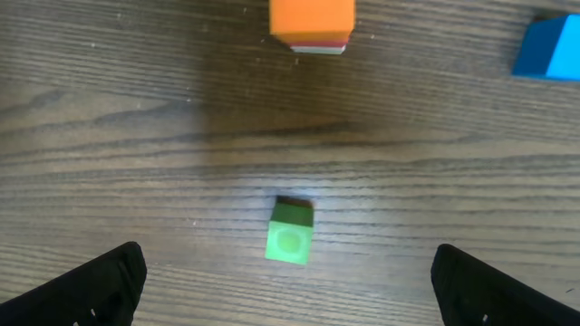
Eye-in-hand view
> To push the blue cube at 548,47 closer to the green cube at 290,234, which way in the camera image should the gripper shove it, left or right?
left
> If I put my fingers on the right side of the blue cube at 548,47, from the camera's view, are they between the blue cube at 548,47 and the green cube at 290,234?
no
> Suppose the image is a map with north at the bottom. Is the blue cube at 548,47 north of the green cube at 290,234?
no
